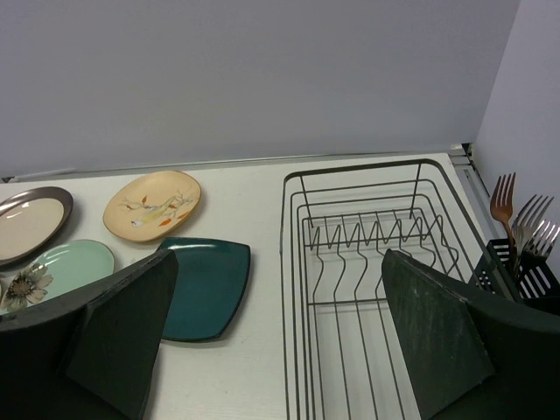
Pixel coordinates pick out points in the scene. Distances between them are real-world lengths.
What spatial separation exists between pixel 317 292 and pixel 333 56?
1.373ft

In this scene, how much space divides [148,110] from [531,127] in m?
0.709

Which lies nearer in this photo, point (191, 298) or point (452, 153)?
point (191, 298)

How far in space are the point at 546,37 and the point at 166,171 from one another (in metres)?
0.711

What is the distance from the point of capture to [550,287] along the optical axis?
417 mm

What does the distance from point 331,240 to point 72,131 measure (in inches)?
25.31

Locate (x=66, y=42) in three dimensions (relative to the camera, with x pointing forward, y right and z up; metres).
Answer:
(0.638, -0.393, 0.311)

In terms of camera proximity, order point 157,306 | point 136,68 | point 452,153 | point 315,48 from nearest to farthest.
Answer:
1. point 157,306
2. point 315,48
3. point 136,68
4. point 452,153

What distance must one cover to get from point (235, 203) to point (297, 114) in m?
0.226

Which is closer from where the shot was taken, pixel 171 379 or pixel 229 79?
pixel 171 379

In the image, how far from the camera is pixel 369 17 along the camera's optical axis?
1.871 feet

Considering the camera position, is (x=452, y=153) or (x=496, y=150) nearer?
(x=496, y=150)

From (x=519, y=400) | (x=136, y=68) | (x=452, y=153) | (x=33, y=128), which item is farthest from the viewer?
(x=33, y=128)

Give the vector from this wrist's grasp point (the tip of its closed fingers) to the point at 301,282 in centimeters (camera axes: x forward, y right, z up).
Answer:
(40.0, 3.9, -9.6)

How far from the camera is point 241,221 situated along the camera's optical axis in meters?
0.661

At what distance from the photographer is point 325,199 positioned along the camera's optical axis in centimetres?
67.0

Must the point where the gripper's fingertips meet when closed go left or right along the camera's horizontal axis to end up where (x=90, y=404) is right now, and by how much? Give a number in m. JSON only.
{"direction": "left", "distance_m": 0.046}

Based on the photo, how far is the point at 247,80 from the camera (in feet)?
2.194

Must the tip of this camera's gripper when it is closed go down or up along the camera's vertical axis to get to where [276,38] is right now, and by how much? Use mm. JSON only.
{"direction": "up", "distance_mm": 322}

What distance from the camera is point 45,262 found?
0.650m

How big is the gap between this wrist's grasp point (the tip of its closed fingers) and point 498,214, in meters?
0.350

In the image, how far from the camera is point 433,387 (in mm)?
99

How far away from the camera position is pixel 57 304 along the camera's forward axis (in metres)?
0.085

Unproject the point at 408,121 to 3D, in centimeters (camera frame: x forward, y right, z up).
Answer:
(71.1, 27.2, 18.1)

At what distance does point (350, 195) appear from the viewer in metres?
0.666

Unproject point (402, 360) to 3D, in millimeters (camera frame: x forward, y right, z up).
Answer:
(445, 163, -197)

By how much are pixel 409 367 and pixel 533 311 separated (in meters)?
0.050
